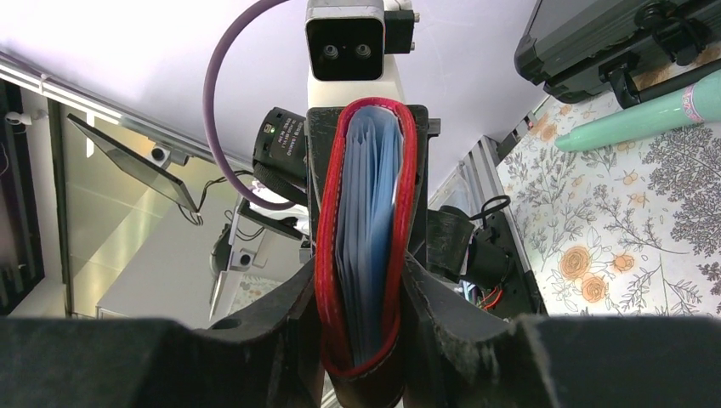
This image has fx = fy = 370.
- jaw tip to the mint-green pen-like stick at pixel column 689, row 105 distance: 35cm
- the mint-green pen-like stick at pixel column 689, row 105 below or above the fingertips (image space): above
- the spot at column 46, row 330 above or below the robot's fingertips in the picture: below
